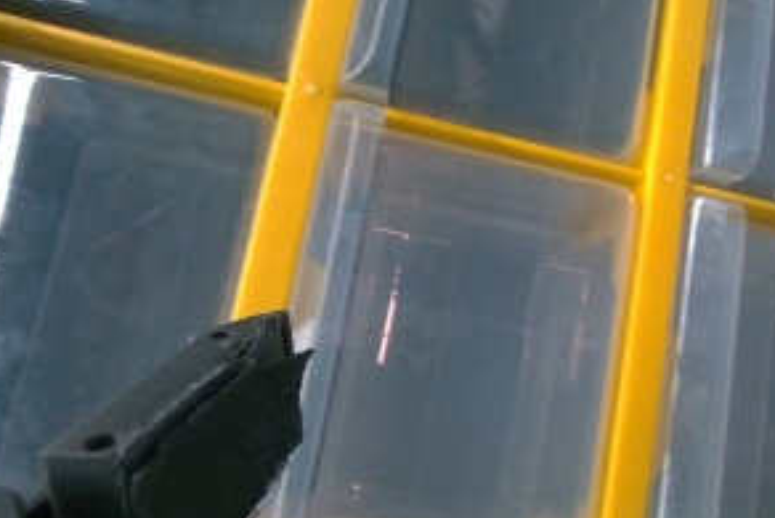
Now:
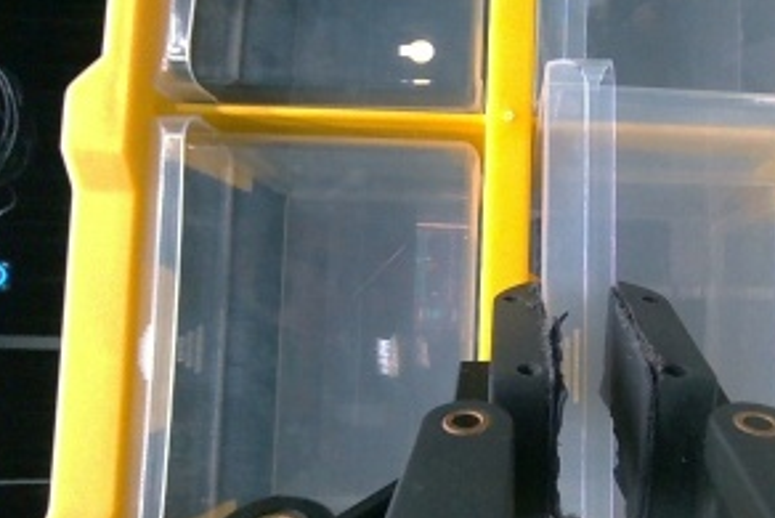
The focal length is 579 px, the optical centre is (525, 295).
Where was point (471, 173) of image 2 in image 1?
[264, 145]
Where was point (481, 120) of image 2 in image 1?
[282, 89]
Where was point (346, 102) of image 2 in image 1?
[136, 39]
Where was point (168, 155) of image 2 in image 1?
out of view
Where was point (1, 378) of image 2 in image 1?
out of view
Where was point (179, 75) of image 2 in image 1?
out of view
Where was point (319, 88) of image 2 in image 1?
[108, 19]
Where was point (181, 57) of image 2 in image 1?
out of view
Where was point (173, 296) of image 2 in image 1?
out of view
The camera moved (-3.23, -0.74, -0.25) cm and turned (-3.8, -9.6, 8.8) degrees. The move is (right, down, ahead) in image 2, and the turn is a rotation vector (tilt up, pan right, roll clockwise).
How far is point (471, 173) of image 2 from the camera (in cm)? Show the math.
In image 1: (264, 145)
Lens distortion: small
Without the rotation = (264, 145) rotated by (3.8, 9.6, -8.8) degrees = (349, 147)
Parallax in x = 349 - 471 = -122 px
Pixels from centre = 349 - 525 = -176 px
Depth = (focal length * move right - pixels from centre * move ahead) / parallax = (579 * (-3.23) - (-176) * (-0.25)) / (-122) = (-1870.17 - 44) / (-122) = -1914.17 / (-122) = 15.7 cm
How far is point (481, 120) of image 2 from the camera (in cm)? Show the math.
In image 1: (282, 89)
Lens distortion: small
Without the rotation = (282, 89) rotated by (3.8, 9.6, -8.8) degrees = (355, 90)
Parallax in x = 355 - 481 = -126 px
Pixels from centre = 355 - 525 = -170 px
Depth = (focal length * move right - pixels from centre * move ahead) / parallax = (579 * (-3.23) - (-170) * (-0.25)) / (-126) = (-1870.17 - 42.5) / (-126) = -1912.67 / (-126) = 15.2 cm
